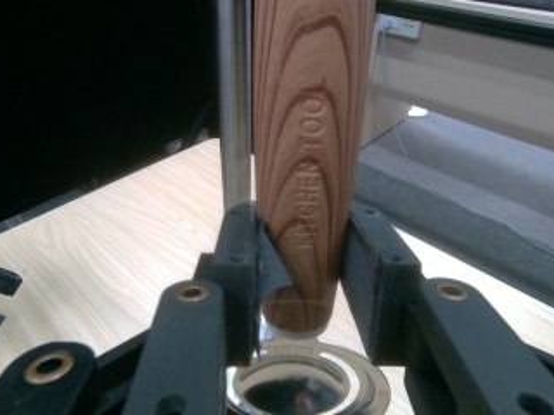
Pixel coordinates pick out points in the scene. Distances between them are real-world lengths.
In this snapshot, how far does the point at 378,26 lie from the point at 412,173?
733 mm

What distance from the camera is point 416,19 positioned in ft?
3.472

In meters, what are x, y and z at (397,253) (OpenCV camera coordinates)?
(0.025, 0.009, 0.078)

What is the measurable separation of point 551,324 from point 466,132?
2.165 m

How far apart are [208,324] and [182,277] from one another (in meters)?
0.417

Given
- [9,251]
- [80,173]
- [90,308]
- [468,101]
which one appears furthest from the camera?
[468,101]

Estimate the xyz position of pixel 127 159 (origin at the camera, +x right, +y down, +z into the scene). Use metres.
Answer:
(-0.590, -0.187, 1.460)

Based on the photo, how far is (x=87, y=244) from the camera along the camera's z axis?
0.497 meters

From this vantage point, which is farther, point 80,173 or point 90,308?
point 80,173

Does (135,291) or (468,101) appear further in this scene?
(468,101)

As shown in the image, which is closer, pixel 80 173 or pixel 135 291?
pixel 135 291

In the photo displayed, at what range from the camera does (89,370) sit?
0.183 feet

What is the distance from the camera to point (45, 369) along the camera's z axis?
0.057 metres

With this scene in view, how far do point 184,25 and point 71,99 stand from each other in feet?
1.654

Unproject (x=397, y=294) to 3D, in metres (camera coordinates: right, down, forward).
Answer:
(0.024, 0.018, 0.077)

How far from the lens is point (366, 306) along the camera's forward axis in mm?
83

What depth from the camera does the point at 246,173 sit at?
0.764 feet

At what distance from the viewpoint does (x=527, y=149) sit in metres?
2.199

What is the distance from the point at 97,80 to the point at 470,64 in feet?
4.570

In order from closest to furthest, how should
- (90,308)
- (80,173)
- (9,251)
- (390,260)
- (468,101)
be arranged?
(390,260) < (90,308) < (9,251) < (80,173) < (468,101)

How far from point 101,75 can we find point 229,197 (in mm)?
1192

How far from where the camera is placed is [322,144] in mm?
84

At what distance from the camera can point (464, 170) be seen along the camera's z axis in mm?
2004
